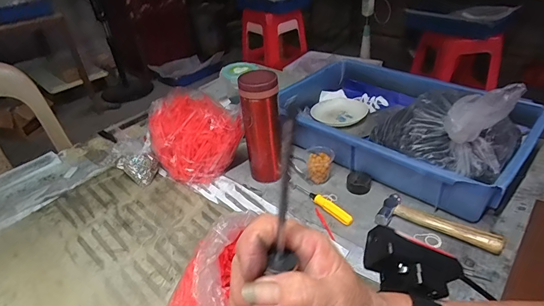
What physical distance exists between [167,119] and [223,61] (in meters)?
2.097

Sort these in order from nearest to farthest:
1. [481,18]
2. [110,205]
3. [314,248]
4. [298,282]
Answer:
[298,282]
[314,248]
[110,205]
[481,18]

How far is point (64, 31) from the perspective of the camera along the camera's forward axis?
6.588 ft

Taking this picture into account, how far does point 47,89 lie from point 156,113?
6.145ft

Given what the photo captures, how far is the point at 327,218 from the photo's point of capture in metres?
0.531

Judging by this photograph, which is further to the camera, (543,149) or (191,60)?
(191,60)

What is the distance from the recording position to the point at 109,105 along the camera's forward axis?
222.9 cm

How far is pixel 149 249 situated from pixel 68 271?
0.353 ft

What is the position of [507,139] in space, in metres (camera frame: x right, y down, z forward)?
(0.337, -0.019, 0.500)

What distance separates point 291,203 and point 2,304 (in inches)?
16.23

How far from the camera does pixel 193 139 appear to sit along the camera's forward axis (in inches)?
22.82

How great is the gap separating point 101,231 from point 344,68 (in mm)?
618

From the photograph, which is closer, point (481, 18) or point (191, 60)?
point (481, 18)

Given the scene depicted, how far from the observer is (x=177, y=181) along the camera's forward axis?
2.035 ft

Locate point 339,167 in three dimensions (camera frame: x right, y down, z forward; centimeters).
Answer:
(12.1, 2.5, 62.7)

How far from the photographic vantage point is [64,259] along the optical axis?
0.495 metres

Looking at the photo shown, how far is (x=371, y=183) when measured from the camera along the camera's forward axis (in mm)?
574

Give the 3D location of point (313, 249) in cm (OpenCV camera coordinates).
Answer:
(2.5, 5.9, 21.2)

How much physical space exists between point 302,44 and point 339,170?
6.296 ft

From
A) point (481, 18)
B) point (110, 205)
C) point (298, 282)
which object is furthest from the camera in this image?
point (481, 18)

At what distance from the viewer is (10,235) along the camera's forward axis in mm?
541

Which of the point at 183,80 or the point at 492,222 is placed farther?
the point at 183,80

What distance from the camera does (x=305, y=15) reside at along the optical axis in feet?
7.809
